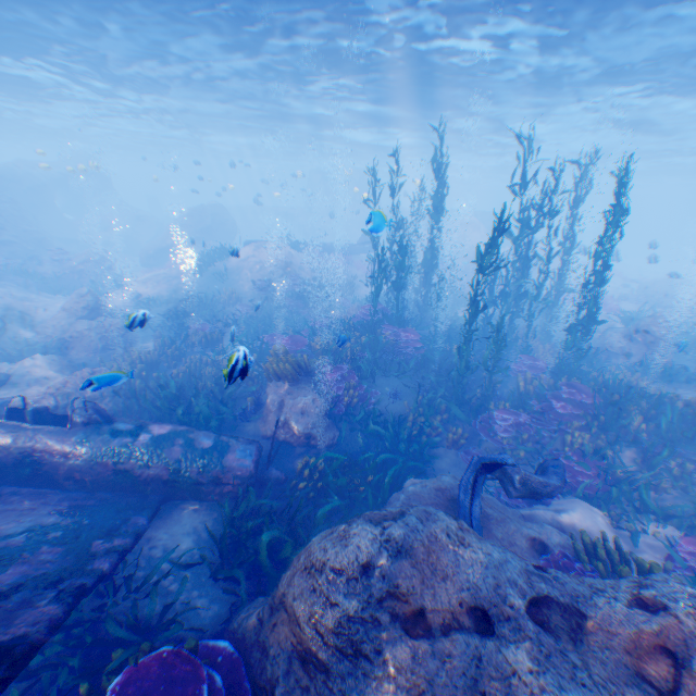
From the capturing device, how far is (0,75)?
2175cm

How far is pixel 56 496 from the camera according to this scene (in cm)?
665

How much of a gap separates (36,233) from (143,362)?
836 inches

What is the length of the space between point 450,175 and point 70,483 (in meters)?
70.2

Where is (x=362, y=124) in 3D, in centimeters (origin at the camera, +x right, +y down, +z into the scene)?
(125, -1902, 2962)

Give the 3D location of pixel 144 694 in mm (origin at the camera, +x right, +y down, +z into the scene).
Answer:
(-2155, 3660, 3678)

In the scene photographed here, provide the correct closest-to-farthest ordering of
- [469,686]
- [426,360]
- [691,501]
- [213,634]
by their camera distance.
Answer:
[469,686], [213,634], [691,501], [426,360]

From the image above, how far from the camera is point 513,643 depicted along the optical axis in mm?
3621

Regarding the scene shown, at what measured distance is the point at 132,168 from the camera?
76938mm

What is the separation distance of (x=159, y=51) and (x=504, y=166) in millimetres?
46770

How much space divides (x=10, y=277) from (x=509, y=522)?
88.7ft

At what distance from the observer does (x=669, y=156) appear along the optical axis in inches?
1447

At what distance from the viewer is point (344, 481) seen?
7.62 metres

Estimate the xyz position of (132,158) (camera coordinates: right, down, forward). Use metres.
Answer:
(-37.06, -32.58, 59.75)

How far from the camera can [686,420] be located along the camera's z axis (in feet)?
32.2

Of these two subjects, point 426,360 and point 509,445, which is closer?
point 509,445

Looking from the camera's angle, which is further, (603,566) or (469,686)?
(603,566)

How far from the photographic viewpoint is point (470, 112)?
24.8 metres

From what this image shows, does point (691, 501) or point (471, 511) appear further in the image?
point (691, 501)

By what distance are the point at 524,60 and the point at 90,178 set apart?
134 ft

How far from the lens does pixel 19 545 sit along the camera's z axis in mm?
5250

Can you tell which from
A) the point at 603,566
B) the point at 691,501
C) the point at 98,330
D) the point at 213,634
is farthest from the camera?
the point at 98,330

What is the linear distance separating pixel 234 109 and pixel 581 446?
103 ft
